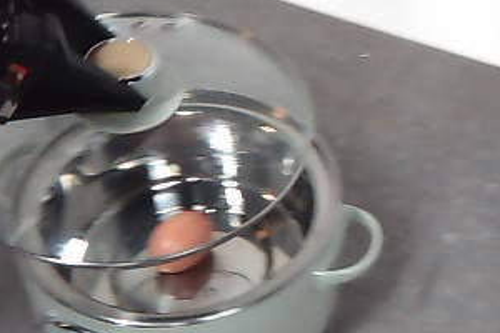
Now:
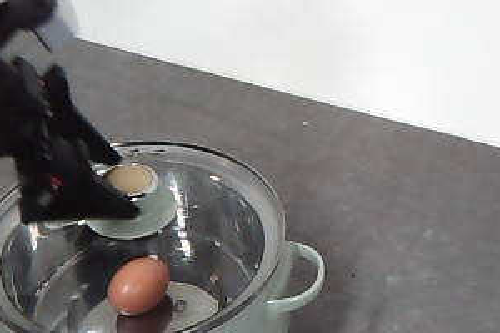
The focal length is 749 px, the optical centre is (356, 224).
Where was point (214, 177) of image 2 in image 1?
[267, 127]
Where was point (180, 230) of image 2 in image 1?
[228, 179]
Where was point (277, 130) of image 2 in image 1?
[332, 63]
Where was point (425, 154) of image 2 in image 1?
[492, 95]
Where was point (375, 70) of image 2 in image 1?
out of view
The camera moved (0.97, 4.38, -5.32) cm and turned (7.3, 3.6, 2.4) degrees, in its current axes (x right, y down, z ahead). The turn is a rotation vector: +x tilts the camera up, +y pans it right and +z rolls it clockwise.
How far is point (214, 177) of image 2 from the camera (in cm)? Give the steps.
Match in image 1: (267, 127)
Lens distortion: small
Without the rotation = (267, 127) rotated by (-7.3, -3.6, -2.4) degrees = (218, 227)
Shift in y = 227 − 177 = 50 px
Pixels from centre = 227 − 224 = 3 px
Depth = (focal length × move down − pixels from centre × move ahead) ÷ shift = (749 × 4.38 − 3 × (-5.32)) ÷ 50 = (3280.62 − (-15.96)) ÷ 50 = 3296.58 ÷ 50 = 65.9 cm
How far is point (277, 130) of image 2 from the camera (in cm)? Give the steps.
Match in image 1: (332, 63)
Lens distortion: small
Without the rotation = (332, 63) rotated by (-7.3, -3.6, -2.4) degrees = (281, 162)
Shift in y = 162 − 130 = 32 px
Pixels from centre = 162 − 224 = -62 px
Depth = (focal length × move down − pixels from centre × move ahead) ÷ shift = (749 × 4.38 − (-62) × (-5.32)) ÷ 32 = (3280.62 − 329.84) ÷ 32 = 2950.78 ÷ 32 = 92.2 cm
